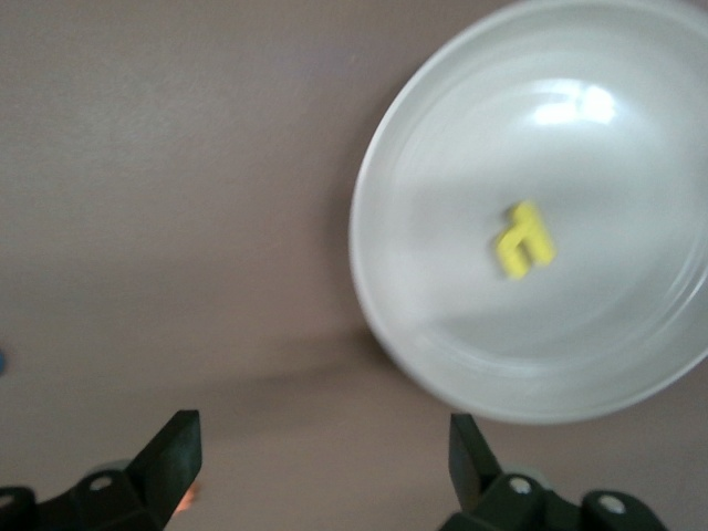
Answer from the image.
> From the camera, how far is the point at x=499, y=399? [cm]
22.7
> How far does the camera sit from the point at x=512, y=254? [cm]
21.5
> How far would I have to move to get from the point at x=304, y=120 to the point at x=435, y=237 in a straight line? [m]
0.087
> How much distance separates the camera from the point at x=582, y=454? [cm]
25.7
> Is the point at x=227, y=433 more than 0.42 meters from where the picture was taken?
No.
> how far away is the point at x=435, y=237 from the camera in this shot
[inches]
8.6
